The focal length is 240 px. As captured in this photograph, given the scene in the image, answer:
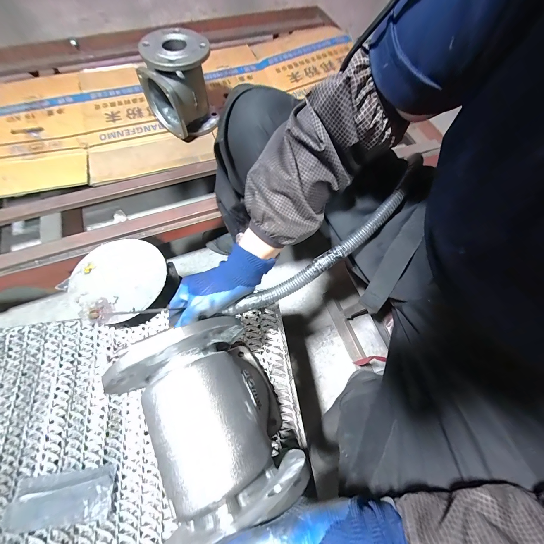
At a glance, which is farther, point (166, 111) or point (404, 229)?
point (166, 111)

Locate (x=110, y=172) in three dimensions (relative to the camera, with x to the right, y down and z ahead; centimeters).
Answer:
(-45.6, -28.0, 68.5)

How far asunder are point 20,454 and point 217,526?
1.170 feet

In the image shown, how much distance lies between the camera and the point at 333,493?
56.0cm

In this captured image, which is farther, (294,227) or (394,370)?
(394,370)

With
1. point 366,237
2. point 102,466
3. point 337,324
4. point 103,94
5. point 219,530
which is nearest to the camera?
point 219,530

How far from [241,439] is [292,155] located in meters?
0.31

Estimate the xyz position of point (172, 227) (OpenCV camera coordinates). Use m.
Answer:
(-0.272, -0.121, 0.659)

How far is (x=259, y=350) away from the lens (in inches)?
17.28

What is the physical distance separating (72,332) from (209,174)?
1.787 ft

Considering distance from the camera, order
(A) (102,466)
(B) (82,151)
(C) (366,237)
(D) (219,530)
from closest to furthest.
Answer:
(D) (219,530) → (C) (366,237) → (A) (102,466) → (B) (82,151)

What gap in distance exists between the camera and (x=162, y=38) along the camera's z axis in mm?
626

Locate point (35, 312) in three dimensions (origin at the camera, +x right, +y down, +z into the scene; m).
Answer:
(-0.624, 0.108, 0.639)

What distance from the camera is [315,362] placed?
623 mm

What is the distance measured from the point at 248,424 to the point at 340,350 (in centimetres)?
42.0

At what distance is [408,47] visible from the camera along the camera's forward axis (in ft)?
0.58

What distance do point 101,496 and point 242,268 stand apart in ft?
1.24

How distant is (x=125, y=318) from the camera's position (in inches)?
16.29

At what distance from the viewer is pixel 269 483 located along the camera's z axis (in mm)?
256

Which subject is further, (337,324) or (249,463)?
(337,324)

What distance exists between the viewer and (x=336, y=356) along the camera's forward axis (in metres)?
0.63

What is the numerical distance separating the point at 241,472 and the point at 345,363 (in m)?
0.44

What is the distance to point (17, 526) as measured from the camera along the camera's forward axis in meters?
0.33
